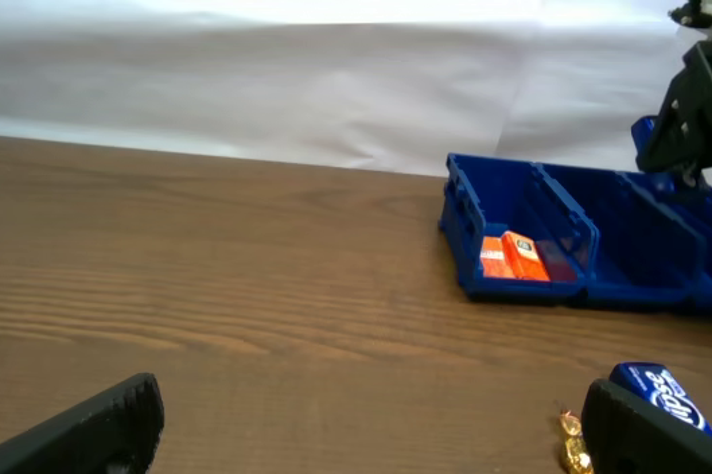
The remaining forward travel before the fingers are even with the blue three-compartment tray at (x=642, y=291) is 10.7 in.
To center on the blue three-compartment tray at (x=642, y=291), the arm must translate right.
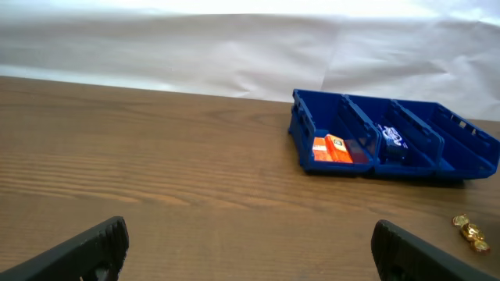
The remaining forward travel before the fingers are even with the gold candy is 7.2 in.
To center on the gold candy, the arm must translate right.
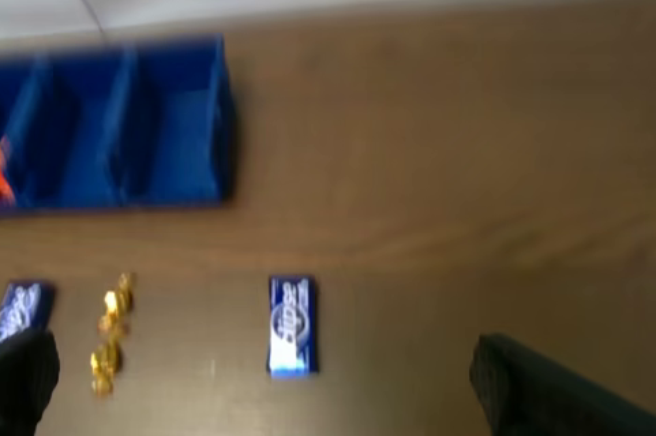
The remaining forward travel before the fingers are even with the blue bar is 8.4 in.
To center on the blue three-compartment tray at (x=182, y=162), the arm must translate left.
